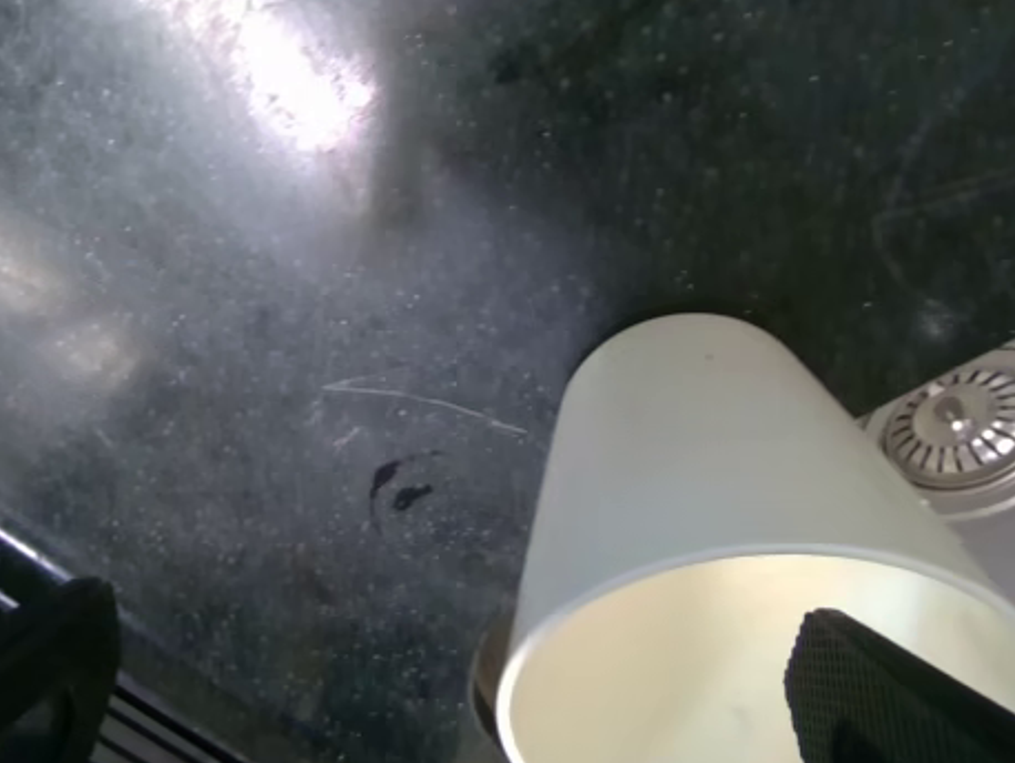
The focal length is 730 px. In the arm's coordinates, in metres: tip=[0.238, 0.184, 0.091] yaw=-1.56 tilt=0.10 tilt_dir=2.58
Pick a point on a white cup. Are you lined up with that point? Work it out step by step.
White cup: pixel (745, 533)
Where the gripper would land: (481, 322)
Offset right in the picture ≈ 0.034 m
Offset up in the picture ≈ 0.018 m, after correcting for the viewing angle (in raw pixels, the point is below the landing spot)
Picture right, in the arm's axes = (cos(yaw), sin(yaw)) = (cos(-1.56), sin(-1.56)) = (0.011, -1.000)
Picture up, in the arm's axes = (-sin(yaw), cos(yaw)) = (1.000, 0.011)
Move = offset right · picture right + offset up · picture up = 0.034 · (0.011, -1.000) + 0.018 · (1.000, 0.011) = (0.018, -0.034) m
Target = tip + move = (0.238, 0.184) + (0.018, -0.034) = (0.256, 0.150) m
Length of the move = √(0.018² + (-0.034)²) = 0.038 m
Lined up (within 0.02 m)? 0.038 ≥ 0.02, so no
